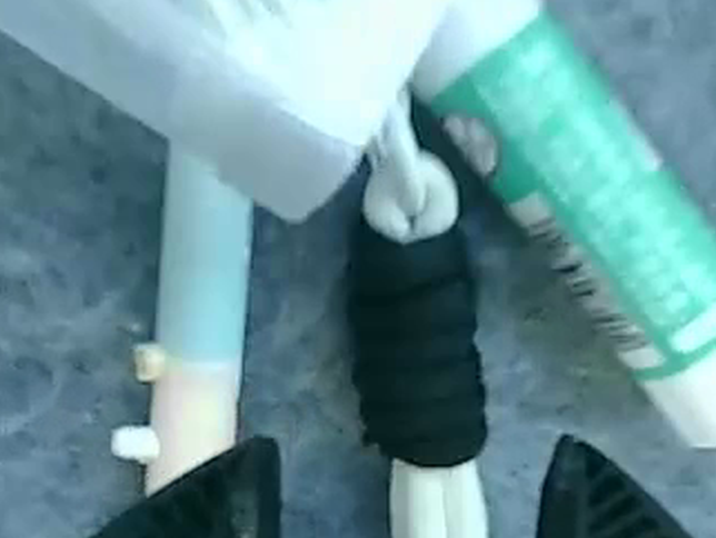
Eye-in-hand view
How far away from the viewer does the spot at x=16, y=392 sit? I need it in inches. 5.7 in
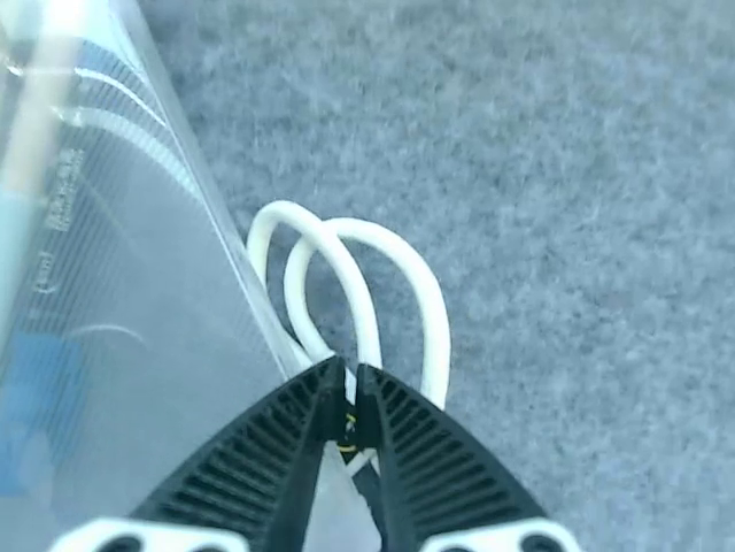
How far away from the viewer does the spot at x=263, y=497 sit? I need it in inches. 3.4 in
